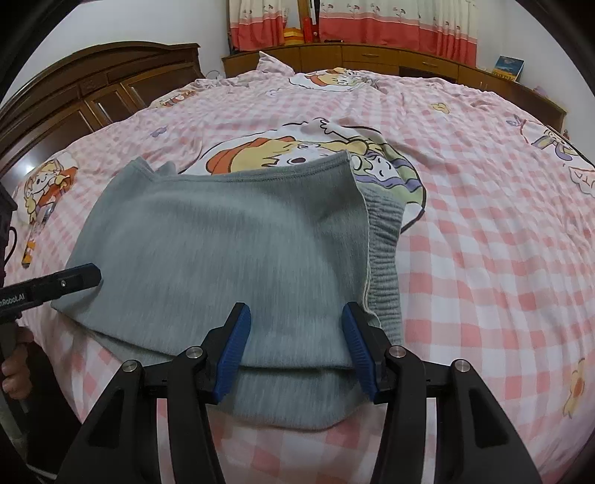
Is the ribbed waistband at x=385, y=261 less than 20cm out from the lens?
Yes
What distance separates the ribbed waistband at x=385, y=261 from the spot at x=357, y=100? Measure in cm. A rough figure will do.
It comes to 43cm.
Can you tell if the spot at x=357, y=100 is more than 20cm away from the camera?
Yes
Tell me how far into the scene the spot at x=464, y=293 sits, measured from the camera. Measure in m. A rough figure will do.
It's roughly 0.12m from the lens.
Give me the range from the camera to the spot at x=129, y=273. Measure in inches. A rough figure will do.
6in.
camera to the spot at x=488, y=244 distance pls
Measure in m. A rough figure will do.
Estimated at 0.15m.
